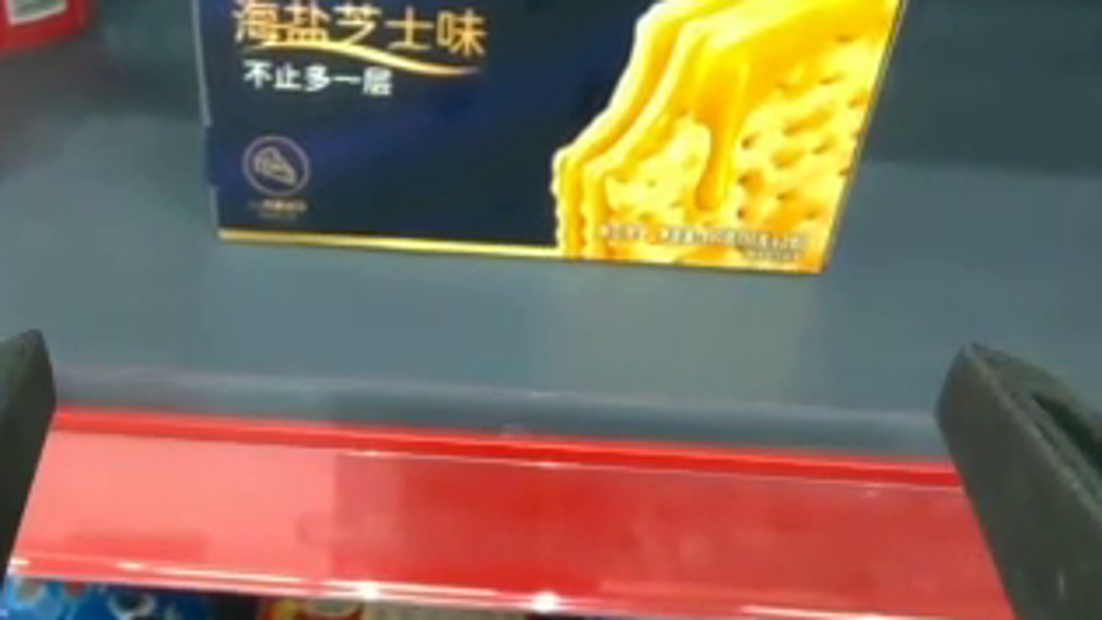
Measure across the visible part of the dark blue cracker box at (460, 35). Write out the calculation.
Actual size: about 15.1 cm
Endpoints: (197, 35), (893, 35)
Size in pixels = 893 - 197 = 696 px
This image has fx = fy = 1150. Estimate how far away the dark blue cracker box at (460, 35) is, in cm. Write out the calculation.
Distance = focal length * actual size / size in pixels = 1150 * 15.1 / 696 = 24.9 cm
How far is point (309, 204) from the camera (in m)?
0.280
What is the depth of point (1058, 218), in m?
0.304
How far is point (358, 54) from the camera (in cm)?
25.6
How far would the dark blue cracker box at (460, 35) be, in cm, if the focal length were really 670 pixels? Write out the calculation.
Distance = focal length * actual size / size in pixels = 670 * 15.1 / 696 = 14.5 cm
